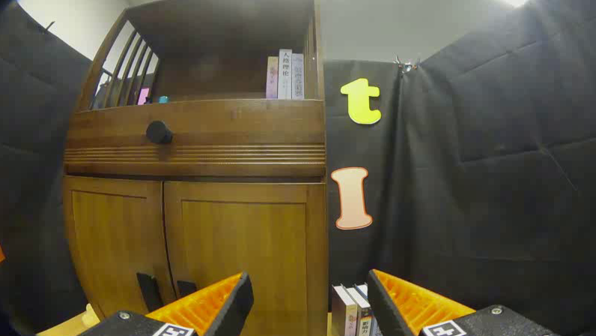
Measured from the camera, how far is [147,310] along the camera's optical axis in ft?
1.083

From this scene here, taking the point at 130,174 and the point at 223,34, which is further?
the point at 223,34

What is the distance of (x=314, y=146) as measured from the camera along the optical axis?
15.49 inches

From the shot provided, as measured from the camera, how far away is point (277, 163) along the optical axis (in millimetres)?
381

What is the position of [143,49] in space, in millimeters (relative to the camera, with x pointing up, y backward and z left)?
(483, -634, 569)

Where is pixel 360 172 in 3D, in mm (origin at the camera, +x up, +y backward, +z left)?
(-24, -1182, -316)

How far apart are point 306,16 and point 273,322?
2.797ft

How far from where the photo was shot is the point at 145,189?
1.174 ft

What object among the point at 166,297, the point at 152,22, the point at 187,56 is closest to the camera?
the point at 166,297

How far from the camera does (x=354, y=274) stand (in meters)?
1.088

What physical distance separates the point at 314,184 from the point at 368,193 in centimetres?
80.5

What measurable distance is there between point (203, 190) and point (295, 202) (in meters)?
0.152

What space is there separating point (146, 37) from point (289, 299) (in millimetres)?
973

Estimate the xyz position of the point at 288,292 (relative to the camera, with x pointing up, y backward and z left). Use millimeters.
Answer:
(-248, -369, 19)

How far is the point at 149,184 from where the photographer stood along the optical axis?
1.178 ft

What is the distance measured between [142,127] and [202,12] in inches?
18.54

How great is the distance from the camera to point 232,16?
56.5 centimetres

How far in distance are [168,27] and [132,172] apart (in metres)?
0.588

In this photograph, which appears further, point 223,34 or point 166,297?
point 223,34

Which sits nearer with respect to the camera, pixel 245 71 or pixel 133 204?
pixel 133 204

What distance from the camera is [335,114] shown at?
1278 mm

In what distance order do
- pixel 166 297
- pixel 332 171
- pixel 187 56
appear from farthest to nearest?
pixel 332 171
pixel 187 56
pixel 166 297

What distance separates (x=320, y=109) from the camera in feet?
1.338
